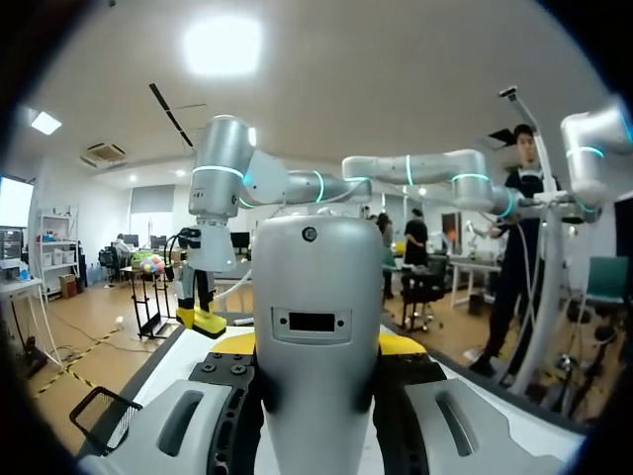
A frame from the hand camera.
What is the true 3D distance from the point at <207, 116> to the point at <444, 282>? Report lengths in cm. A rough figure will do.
They're about 363 cm apart.

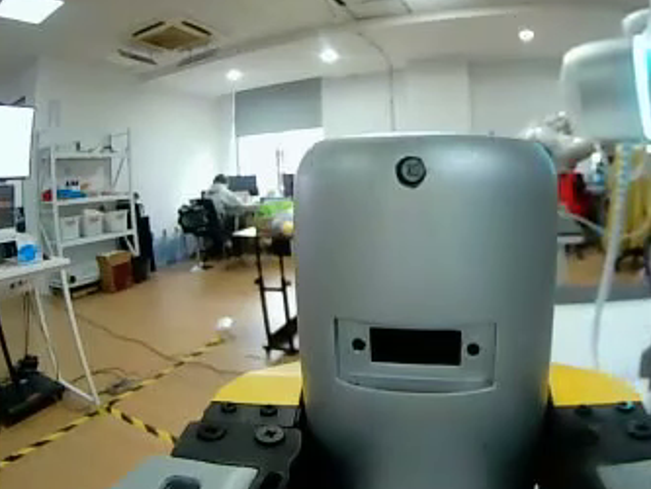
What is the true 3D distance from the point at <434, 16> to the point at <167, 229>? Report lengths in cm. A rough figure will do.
They're about 409 cm apart.

